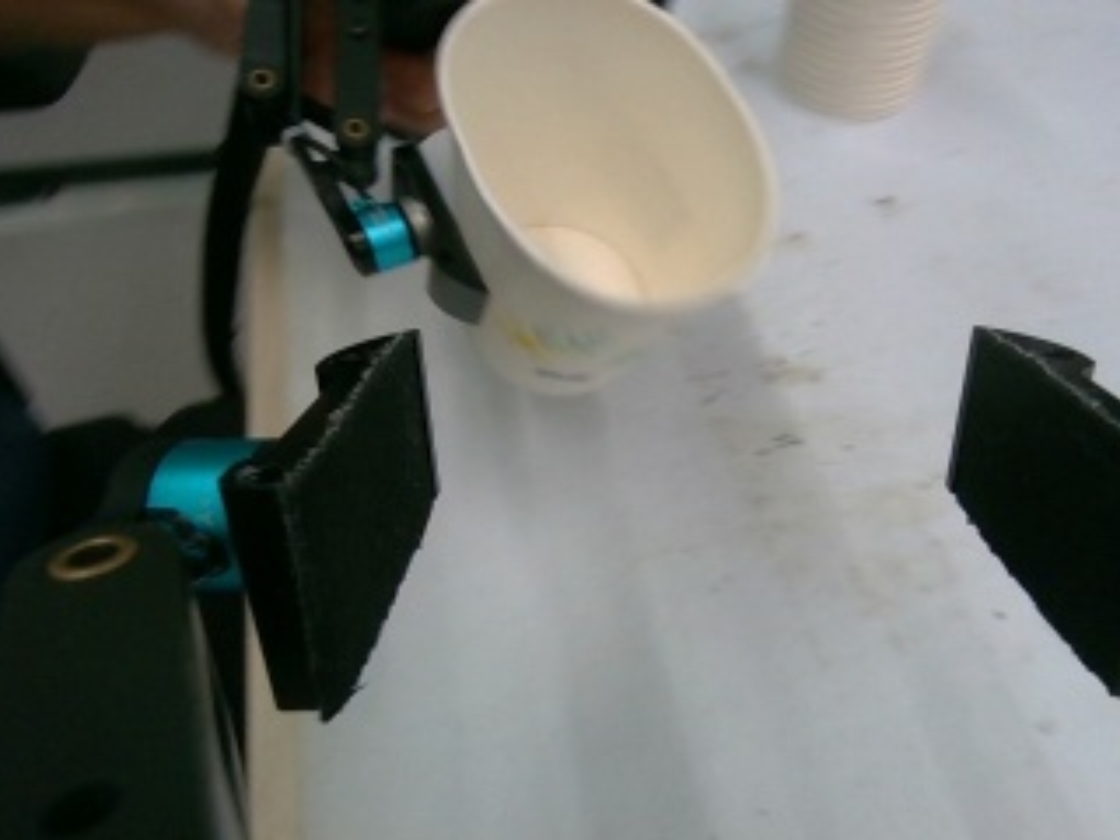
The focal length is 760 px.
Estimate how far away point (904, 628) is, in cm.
22.0
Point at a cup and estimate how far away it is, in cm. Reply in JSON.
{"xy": [859, 43], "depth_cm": 35.0}
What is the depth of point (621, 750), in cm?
19.8
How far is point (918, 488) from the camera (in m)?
0.249
